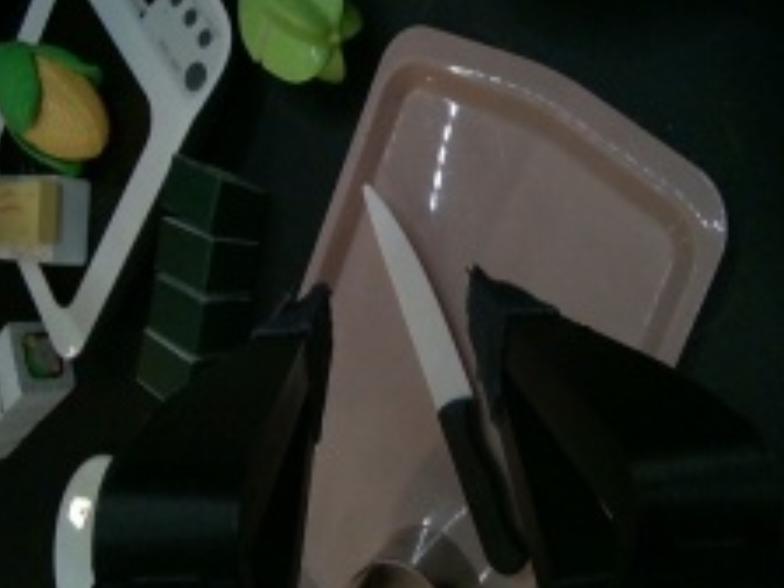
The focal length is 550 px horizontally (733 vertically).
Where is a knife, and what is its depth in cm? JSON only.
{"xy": [446, 379], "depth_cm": 21.4}
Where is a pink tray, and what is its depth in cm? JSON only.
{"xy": [495, 159], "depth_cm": 21.4}
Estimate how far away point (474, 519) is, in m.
0.20
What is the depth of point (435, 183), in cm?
22.5
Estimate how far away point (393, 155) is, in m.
0.23
